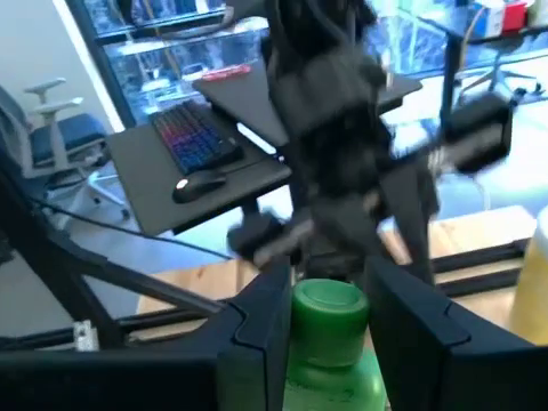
Taking 6 cm as the threshold, is the green bottle at (327, 341) beyond it from the camera? True or false?
True.
how far the green bottle at (327, 341) from the point at (492, 106)
Use cm. Round it.
17 cm.
Please determine whether the point at (323, 344) is closer to the camera than the point at (3, 255). True or false?
True.
How far is the point at (95, 19) from me, looking through this camera (cm)? Round it.
312 cm.
Depth estimate for the point at (492, 106), please. Use cm. Round it.
19 cm.
